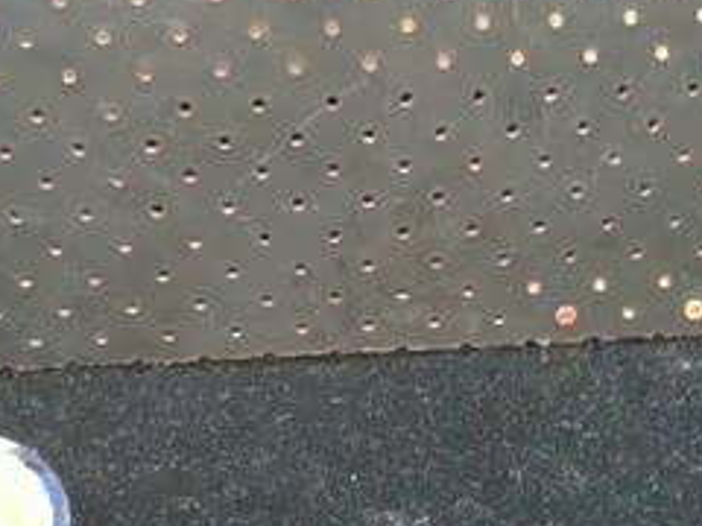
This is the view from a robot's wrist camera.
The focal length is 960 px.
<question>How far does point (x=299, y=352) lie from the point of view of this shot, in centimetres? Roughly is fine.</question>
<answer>37 centimetres</answer>
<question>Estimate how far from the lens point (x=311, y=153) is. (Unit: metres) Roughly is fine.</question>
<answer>0.34 metres</answer>
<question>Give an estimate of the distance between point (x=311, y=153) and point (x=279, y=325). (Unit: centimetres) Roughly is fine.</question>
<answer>7 centimetres</answer>
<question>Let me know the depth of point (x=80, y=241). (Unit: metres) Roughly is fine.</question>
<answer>0.35 metres</answer>
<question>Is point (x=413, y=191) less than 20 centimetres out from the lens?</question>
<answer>No</answer>
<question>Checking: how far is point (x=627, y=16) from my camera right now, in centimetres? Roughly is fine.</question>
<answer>32 centimetres</answer>
